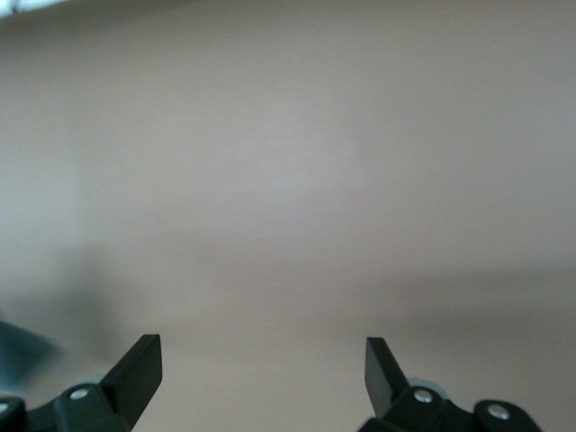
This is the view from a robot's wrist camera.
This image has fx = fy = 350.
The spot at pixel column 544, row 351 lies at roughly 429 millimeters from the camera.
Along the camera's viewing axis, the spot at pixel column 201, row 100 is 519 millimeters out.
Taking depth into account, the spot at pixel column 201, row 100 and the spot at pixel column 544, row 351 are 572 millimeters apart.
